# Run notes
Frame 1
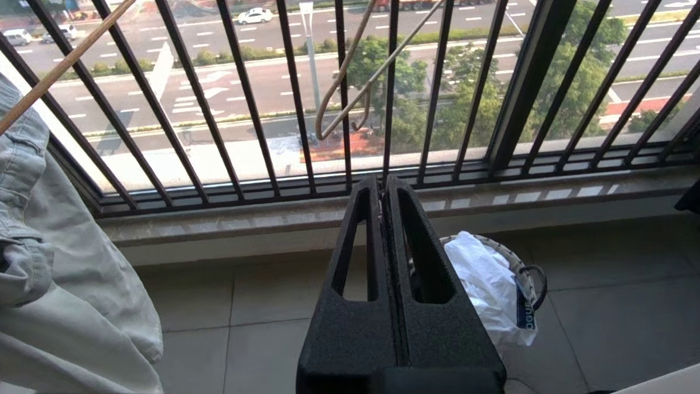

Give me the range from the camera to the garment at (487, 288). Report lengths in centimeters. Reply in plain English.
Roughly 100.5 cm.
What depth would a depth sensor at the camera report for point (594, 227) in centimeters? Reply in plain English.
155.3 cm from the camera.
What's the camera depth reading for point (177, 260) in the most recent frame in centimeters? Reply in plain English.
Somewhere near 146.7 cm.
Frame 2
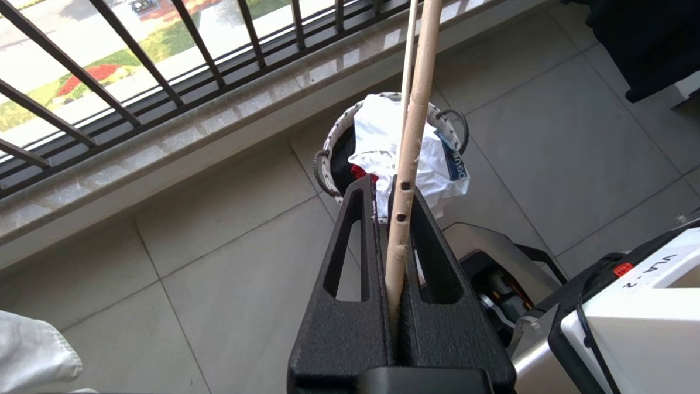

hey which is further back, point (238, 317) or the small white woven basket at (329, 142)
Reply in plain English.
Point (238, 317) is more distant.
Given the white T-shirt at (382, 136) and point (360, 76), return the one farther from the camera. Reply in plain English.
Point (360, 76).
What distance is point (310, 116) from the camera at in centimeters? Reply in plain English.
Around 133.3 cm.
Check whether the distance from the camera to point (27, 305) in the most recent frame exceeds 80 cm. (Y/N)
Y
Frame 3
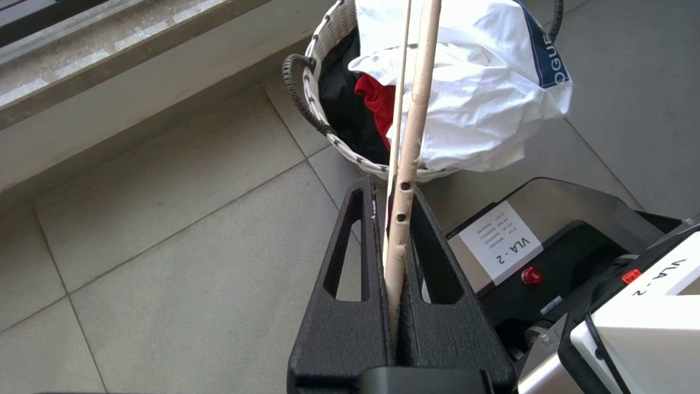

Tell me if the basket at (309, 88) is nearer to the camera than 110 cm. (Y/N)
Y
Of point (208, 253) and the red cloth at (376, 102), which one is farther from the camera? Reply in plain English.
Farther: point (208, 253)
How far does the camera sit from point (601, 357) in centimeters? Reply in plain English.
It's 36.7 cm away.
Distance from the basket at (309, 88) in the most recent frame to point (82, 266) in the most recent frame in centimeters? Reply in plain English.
Roughly 65.5 cm.
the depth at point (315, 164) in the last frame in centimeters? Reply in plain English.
It's about 90.0 cm away.
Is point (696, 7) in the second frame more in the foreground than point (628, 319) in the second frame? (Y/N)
N
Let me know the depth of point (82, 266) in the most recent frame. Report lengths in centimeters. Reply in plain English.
It's about 82.2 cm away.
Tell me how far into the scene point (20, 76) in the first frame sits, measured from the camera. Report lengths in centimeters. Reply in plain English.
Around 90.6 cm.
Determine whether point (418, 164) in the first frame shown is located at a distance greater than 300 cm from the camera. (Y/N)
N
